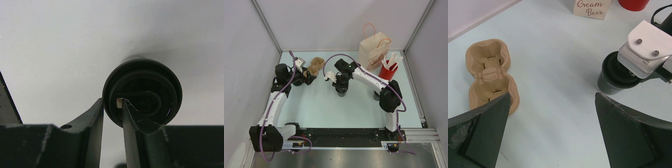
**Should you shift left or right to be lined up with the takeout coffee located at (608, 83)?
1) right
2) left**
1) right

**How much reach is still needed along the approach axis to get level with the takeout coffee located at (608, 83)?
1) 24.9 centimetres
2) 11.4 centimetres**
2) 11.4 centimetres

